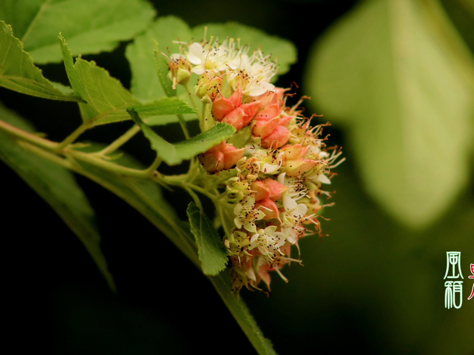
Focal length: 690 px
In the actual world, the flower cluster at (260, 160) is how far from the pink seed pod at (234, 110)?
0.4 inches
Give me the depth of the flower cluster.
4.9 inches
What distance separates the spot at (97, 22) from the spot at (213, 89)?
1.3 inches
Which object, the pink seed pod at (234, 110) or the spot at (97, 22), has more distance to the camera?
the spot at (97, 22)
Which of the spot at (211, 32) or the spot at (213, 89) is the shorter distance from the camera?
the spot at (213, 89)
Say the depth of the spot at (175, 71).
5.2 inches
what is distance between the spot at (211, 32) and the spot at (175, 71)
0.7 inches
